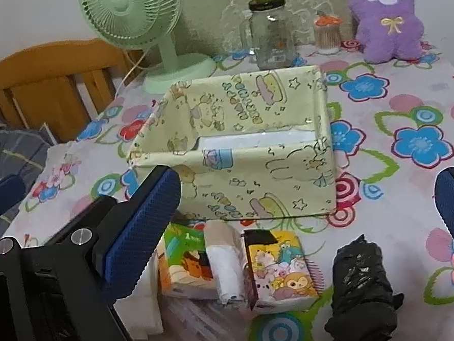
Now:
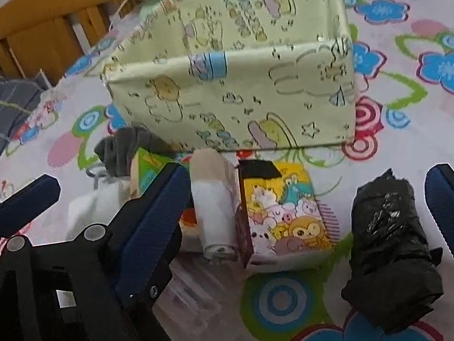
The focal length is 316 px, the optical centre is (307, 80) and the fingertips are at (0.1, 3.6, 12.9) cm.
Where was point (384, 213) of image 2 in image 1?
[356, 269]
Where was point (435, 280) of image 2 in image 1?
[391, 317]
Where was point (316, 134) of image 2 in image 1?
[305, 207]
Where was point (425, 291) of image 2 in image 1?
[383, 325]
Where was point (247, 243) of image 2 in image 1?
[253, 292]
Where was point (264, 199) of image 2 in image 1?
[264, 259]
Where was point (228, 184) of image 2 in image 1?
[235, 248]
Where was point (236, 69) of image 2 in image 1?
[240, 162]
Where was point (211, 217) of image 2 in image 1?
[224, 273]
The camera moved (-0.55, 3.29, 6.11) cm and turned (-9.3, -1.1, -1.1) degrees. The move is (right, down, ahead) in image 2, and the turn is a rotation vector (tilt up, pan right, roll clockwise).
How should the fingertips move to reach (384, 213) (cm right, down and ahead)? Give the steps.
Same point in image 1: (356, 269)
Lens distortion: too large to triangulate
Depth by eye: about 16.8 cm
Right of the camera: about 4.5 cm
Down from the camera: about 7.7 cm
Offset = (right, down, depth) - fingertips = (4.5, 7.7, 16.8) - (0.1, 3.6, 12.9) = (4.4, 4.1, 3.9) cm
Is that point where the fingertips would close? no
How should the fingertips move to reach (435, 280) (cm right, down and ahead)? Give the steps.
Same point in image 1: (391, 317)
Lens distortion: too large to triangulate
Depth by eye: about 11.6 cm
Right of the camera: about 6.0 cm
Down from the camera: about 9.3 cm
Offset = (right, down, depth) - fingertips = (6.0, 9.3, 11.6) - (0.1, 3.6, 12.9) = (5.9, 5.7, -1.3) cm
Is that point where the fingertips would close? no
